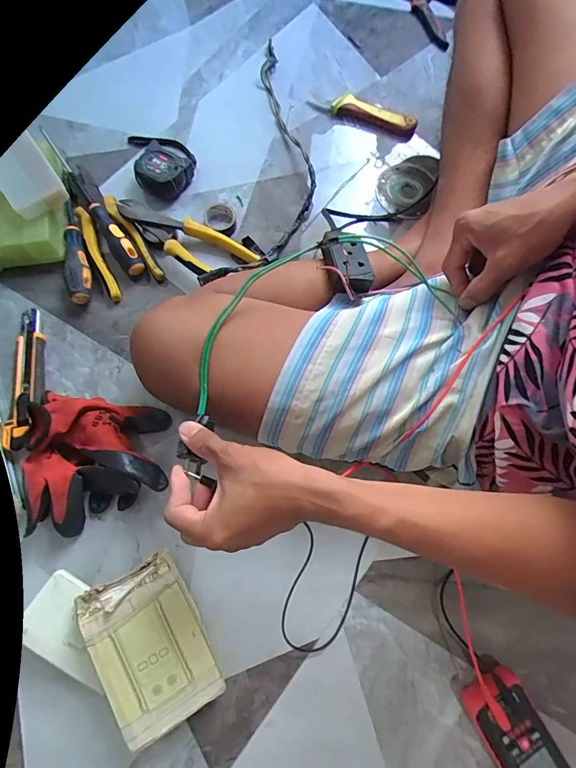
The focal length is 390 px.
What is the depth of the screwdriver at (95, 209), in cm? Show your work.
Edges: (42, 129), (142, 277)
Physical span parallel to the image plane: about 23.4 cm
Span in pixels = sqrt((142 - 42)^2 + (277 - 129)^2) = 179 px
Depth = focal length * physical span / span in pixels = 390 * 23.4 / 179 = 51.0 cm
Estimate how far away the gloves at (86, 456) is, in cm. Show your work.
Edges: (22, 474), (166, 475)
Physical span parallel to the image plane: about 15.9 cm
Span in pixels = sqrt((166 - 22)^2 + (475 - 474)^2) = 144 px
Depth = focal length * physical span / span in pixels = 390 * 15.9 / 144 = 43.1 cm
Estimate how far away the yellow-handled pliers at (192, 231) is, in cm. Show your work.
Edges: (117, 205), (261, 257)
Physical span parallel to the image plane: about 20.0 cm
Span in pixels = sqrt((261 - 117)^2 + (257 - 205)^2) = 153 px
Depth = focal length * physical span / span in pixels = 390 * 20.0 / 153 = 51.0 cm
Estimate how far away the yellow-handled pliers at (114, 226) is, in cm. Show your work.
Edges: (78, 166), (135, 282)
Physical span parallel to the image plane: about 17.0 cm
Span in pixels = sqrt((135 - 78)^2 + (282 - 166)^2) = 129 px
Depth = focal length * physical span / span in pixels = 390 * 17.0 / 129 = 51.4 cm
